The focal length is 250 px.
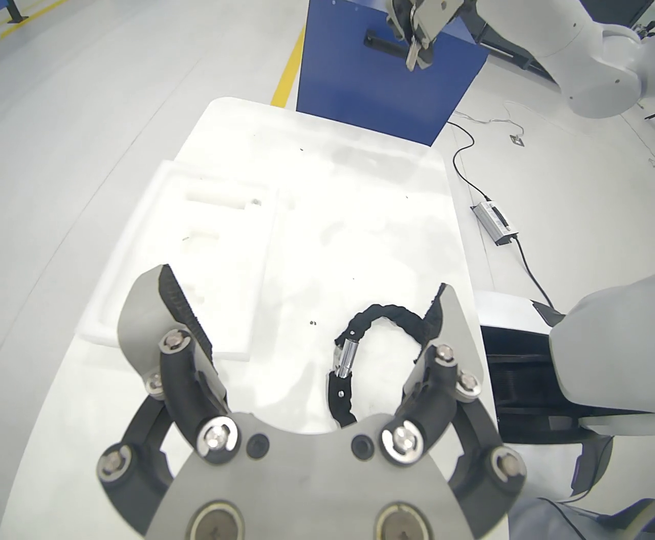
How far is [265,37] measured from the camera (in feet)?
6.69

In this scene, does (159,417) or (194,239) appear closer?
(159,417)

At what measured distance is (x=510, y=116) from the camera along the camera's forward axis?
226.4 cm

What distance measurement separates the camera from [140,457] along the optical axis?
65mm

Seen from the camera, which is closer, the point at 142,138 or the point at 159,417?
the point at 159,417

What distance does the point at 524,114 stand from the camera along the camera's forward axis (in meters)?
2.36

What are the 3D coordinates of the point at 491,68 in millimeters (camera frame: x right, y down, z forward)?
(2219, -2565, 2811)

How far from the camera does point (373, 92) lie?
1.969 feet

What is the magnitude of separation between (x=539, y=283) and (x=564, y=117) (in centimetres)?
281.5

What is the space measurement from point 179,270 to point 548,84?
514.7 centimetres

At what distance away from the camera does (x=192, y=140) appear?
0.50m

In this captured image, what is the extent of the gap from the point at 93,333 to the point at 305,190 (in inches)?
15.65

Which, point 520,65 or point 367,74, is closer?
point 367,74

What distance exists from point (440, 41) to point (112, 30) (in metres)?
2.77

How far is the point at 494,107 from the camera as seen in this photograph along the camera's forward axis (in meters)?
2.29

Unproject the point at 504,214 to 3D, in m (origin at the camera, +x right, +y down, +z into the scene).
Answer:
(1.258, -0.400, 1.560)

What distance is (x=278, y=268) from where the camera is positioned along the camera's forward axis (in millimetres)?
396
